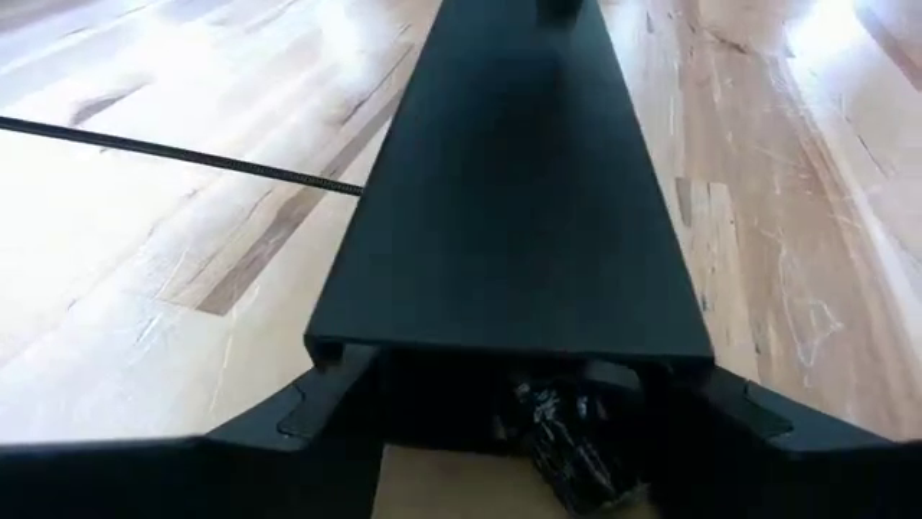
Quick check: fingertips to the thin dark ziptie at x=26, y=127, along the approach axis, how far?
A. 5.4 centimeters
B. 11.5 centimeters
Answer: B
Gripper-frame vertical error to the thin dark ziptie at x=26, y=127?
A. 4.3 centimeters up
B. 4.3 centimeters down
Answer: A
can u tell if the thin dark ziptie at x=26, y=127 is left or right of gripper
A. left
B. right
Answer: A
